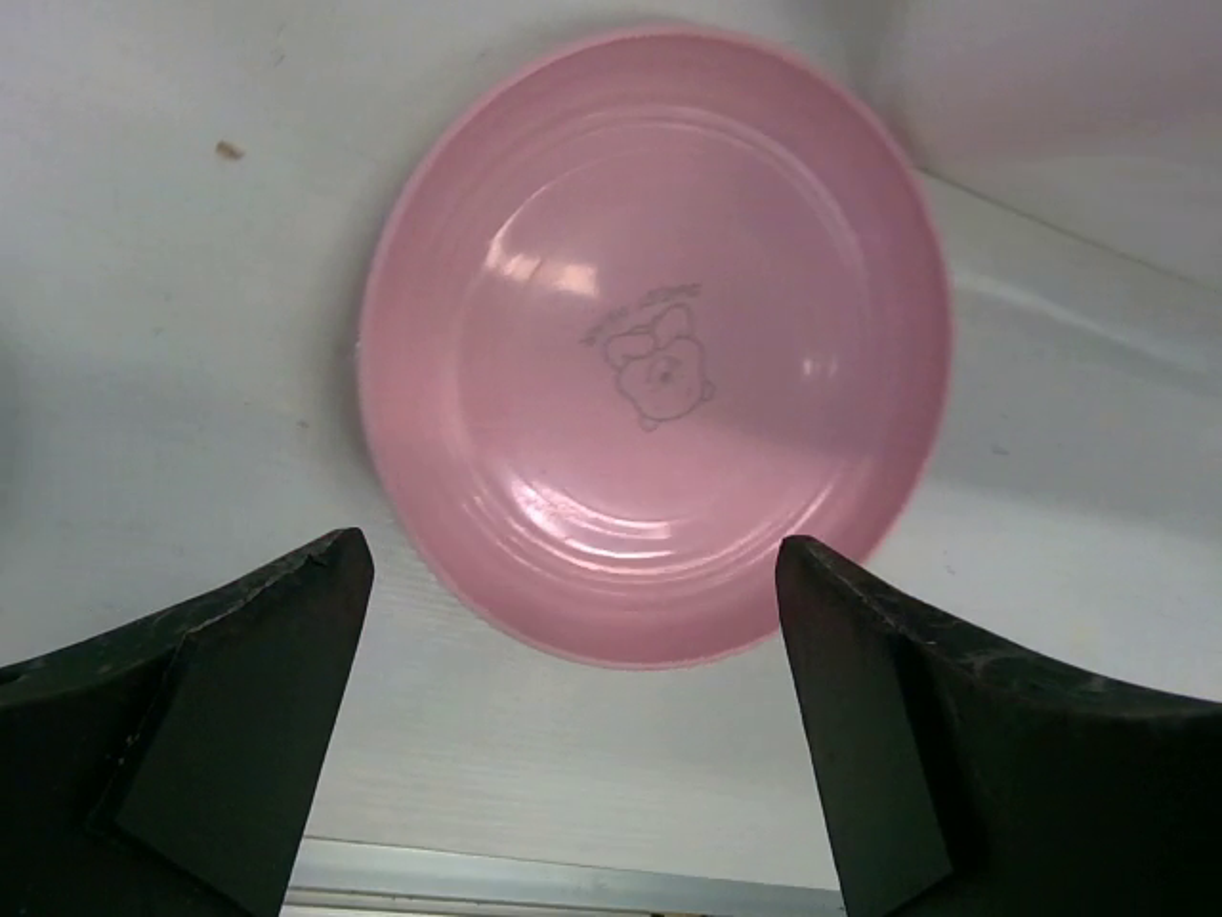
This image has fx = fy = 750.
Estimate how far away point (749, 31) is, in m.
0.248
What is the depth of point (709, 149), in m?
0.251
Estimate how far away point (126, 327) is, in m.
0.212
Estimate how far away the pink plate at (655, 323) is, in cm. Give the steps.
Real size ≈ 21.3 cm
Edge pixels: (416, 546), (890, 143)
Size in the image = √((890 − 416)² + (546 − 143)²) = 622 px
Depth = focal length × real size ÷ size in the image = 750 × 21.3 ÷ 622 = 25.7 cm
